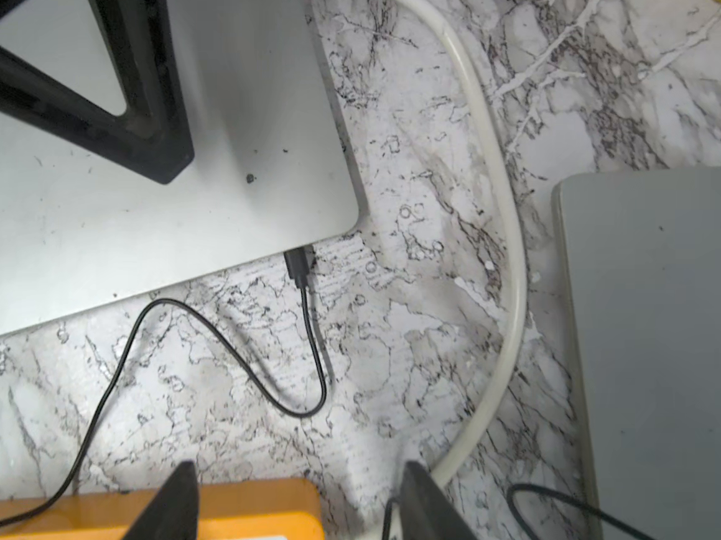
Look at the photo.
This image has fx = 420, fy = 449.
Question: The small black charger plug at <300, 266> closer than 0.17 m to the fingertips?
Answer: yep

